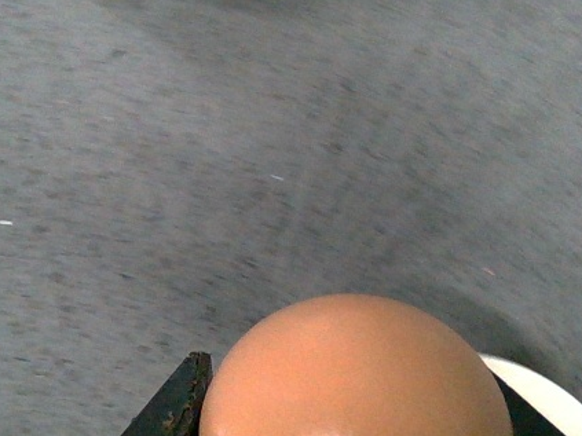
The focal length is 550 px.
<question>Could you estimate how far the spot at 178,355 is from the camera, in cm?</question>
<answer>21.1 centimeters</answer>
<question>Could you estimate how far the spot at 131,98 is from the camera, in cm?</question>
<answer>25.1 centimeters</answer>
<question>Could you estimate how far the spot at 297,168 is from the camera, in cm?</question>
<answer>24.4 centimeters</answer>
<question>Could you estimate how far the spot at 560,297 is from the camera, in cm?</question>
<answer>23.2 centimeters</answer>
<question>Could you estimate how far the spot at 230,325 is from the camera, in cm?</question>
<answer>21.8 centimeters</answer>
